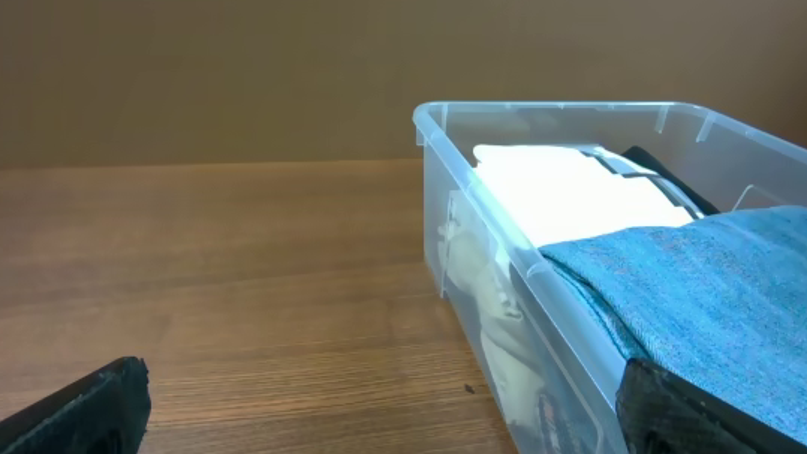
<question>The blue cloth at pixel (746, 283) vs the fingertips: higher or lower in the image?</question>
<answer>In the image, the blue cloth at pixel (746, 283) appears higher than the fingertips.</answer>
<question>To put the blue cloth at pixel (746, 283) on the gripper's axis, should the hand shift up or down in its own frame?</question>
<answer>To aim directly at the blue cloth at pixel (746, 283), the end effector must shift, in its own frame, down.</answer>
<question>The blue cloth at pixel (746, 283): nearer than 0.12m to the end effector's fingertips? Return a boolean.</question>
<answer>False</answer>
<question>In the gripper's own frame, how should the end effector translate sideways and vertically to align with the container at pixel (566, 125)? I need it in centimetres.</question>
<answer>In the end effector's frame, pointing the fingers straight at the container at pixel (566, 125) calls for a shift of 16.1cm to the right and 5.3cm down.</answer>
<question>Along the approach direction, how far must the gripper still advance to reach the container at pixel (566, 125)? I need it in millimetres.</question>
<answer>The forward offset of the container at pixel (566, 125) from the gripper's fingertips along the approach axis is 359mm.</answer>
